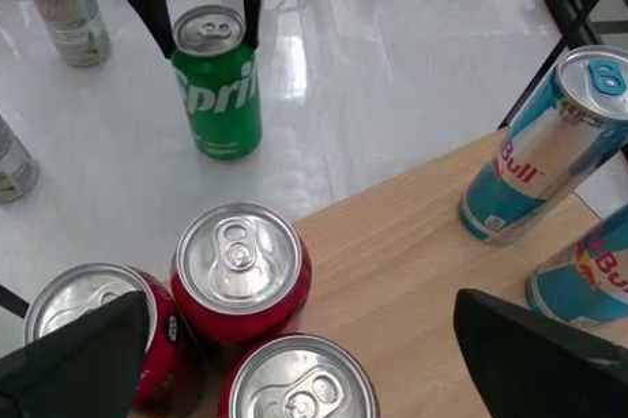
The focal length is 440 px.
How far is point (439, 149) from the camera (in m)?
0.425
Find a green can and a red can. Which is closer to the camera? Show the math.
Green can: pixel (213, 59), depth ≈ 30.6 cm
Red can: pixel (297, 409), depth ≈ 16.9 cm
Comparison: 16.9 < 30.6
Closer to the camera: red can
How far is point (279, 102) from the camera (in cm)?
45.2
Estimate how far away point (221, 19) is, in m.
0.323
